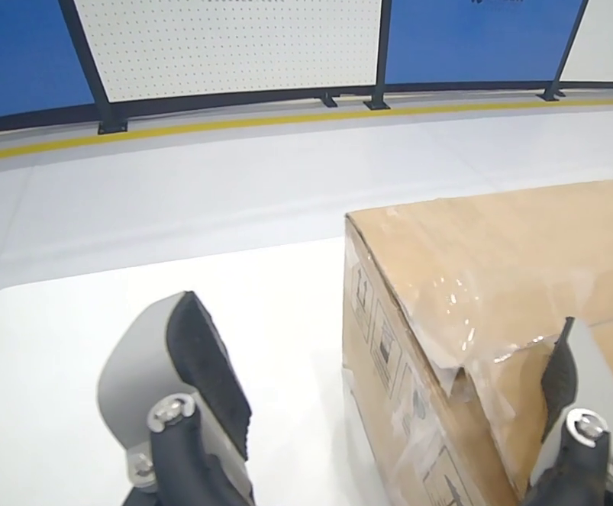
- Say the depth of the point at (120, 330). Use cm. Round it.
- That's 36cm.
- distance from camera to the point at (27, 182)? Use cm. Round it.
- Around 181cm.
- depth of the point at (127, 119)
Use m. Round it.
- Roughly 2.19m from the viewpoint.
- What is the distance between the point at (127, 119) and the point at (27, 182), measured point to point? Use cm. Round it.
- They're about 61cm apart.
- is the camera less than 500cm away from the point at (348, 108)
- Yes
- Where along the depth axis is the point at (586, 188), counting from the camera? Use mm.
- Around 224mm.
